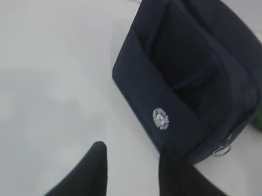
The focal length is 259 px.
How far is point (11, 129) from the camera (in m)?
0.35
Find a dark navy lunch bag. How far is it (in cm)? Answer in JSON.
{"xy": [197, 79], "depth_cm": 31.0}
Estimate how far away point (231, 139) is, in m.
0.36
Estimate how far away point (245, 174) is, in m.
0.40
